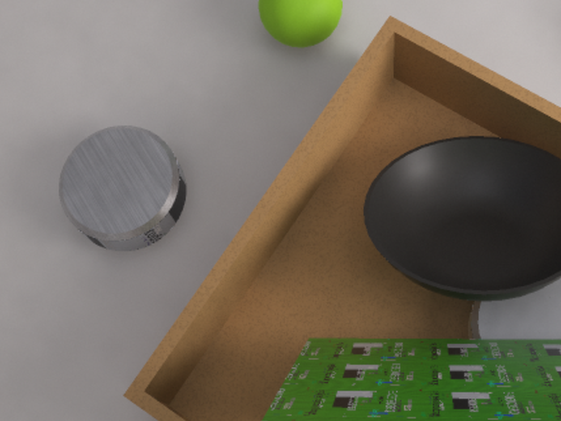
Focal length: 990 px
[request] Find the depth of the bowl near (480, 217).
[reply] 0.669 meters
[request] Depth-wise, the can near (123, 188) or pixel (464, 388): which comes first?
[reply] pixel (464, 388)
[request] Find the distance between pixel (219, 364) and the camera.
[reply] 0.676 meters
[request] Pixel (298, 171) — depth?
[reply] 0.639 meters
